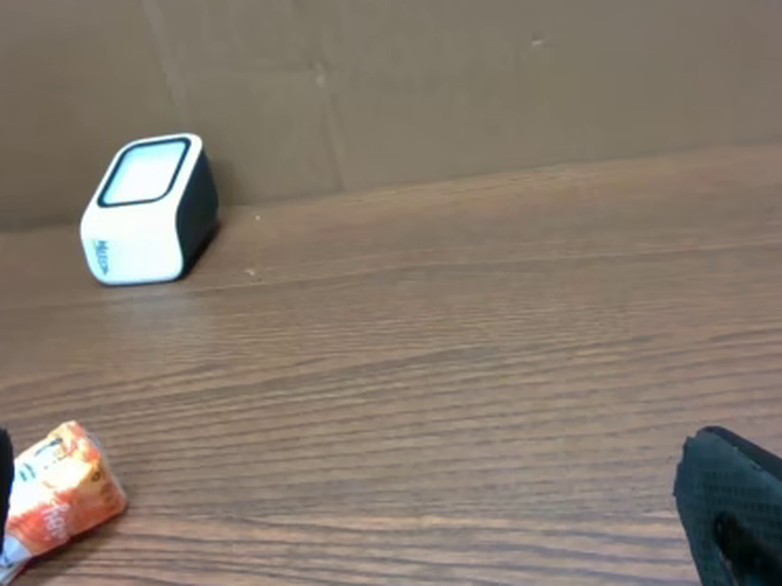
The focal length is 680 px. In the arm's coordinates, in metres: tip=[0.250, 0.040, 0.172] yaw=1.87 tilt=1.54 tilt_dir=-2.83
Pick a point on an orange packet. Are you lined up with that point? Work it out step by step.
Orange packet: pixel (67, 495)
Spot straight below the gripper: below the picture
Offset right in the picture ≈ -0.172 m
Offset up in the picture ≈ 0.151 m
Picture right, in the arm's axes = (cos(yaw), sin(yaw)) = (cos(1.87), sin(1.87)) = (-0.295, 0.956)
Picture up, in the arm's axes = (-sin(yaw), cos(yaw)) = (-0.956, -0.295)
Move = offset right × picture right + offset up × picture up = -0.172 × (-0.295, 0.956) + 0.151 × (-0.956, -0.295) = (-0.094, -0.209) m
New position = tip + move = (0.250, 0.040) + (-0.094, -0.209) = (0.156, -0.169) m
Distance to move = √((-0.094)² + (-0.209)²) = 0.229 m
Lined up (within 0.02 m)? 0.229 ≥ 0.02, so no
